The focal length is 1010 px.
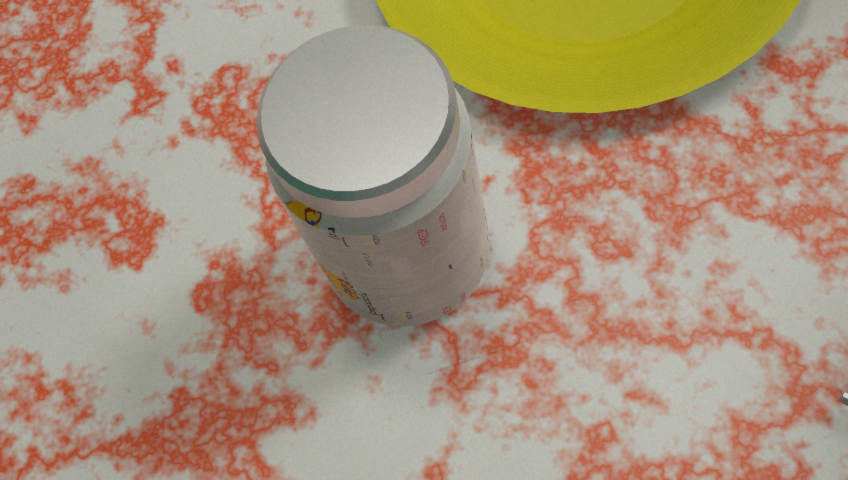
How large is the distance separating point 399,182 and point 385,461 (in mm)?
121

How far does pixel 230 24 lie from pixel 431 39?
0.309 feet

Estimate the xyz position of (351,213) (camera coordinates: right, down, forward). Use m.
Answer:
(-0.020, -0.007, 0.282)

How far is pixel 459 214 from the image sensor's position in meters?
0.31

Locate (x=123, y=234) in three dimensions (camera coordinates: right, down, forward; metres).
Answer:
(-0.120, -0.002, 0.401)

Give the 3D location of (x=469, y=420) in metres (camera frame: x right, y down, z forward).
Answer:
(0.016, 0.063, 0.353)

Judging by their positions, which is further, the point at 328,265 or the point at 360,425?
the point at 360,425

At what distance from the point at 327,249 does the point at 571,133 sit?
130 mm

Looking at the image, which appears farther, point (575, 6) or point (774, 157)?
point (575, 6)

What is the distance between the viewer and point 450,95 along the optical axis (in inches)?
11.12

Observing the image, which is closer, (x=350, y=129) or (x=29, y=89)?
(x=350, y=129)

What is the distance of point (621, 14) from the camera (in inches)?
16.04

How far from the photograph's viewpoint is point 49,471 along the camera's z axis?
36.6 cm

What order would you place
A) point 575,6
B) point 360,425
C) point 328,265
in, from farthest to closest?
point 575,6 > point 360,425 > point 328,265

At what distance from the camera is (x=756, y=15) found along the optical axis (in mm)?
388

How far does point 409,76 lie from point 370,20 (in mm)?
150

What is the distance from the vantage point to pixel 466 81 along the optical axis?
15.35 inches

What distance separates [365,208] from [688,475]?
148 millimetres

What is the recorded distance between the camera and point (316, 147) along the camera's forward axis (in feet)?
0.92

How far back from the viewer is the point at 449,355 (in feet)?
1.19

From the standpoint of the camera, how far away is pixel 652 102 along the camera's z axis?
0.38 m

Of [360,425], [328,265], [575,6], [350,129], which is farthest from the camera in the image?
[575,6]

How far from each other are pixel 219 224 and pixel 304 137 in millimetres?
126
